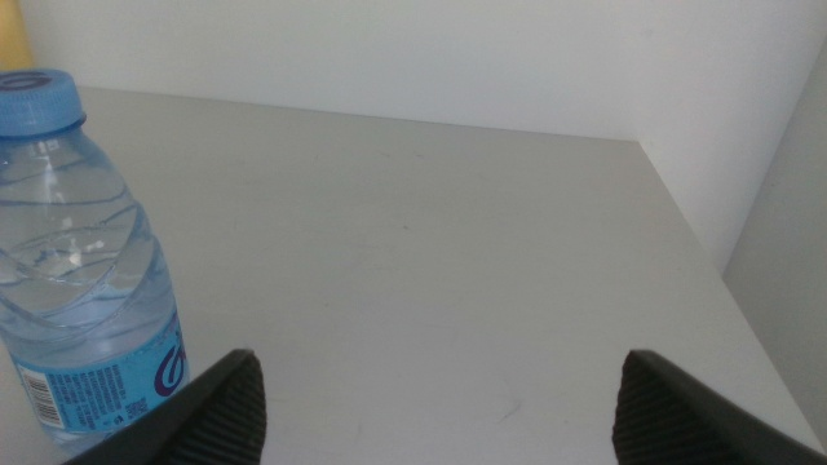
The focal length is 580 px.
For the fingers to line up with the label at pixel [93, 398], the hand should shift 13.0 centimeters left.
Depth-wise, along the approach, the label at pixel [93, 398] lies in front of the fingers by 9.0 centimeters.
